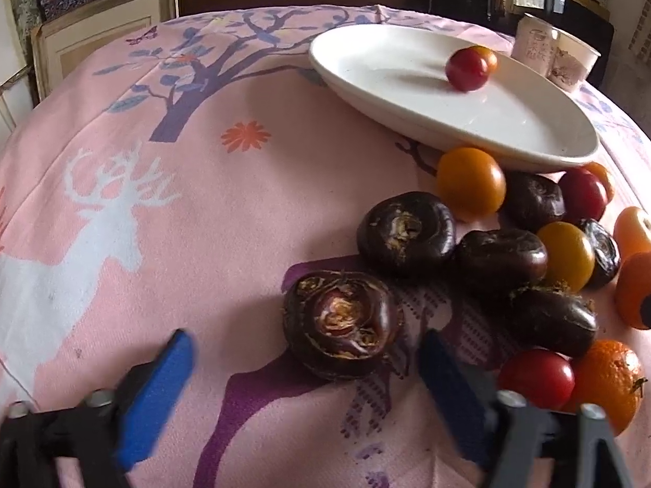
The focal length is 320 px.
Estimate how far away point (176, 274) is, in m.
0.14
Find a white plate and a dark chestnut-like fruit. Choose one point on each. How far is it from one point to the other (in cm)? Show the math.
White plate: at (388, 70), depth ≈ 25.4 cm
Dark chestnut-like fruit: at (341, 319), depth ≈ 10.1 cm
Gap in the image plane ≈ 19.8 cm
Depth gap = 25.4 - 10.1 = 15.3 cm
Total distance = √(gap in the image plane² + depth gap²) = √(19.8² + 15.3²) = 25.0 cm
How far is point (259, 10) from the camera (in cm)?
41.6
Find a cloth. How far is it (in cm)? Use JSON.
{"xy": [194, 169], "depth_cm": 17.8}
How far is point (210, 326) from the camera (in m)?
0.12
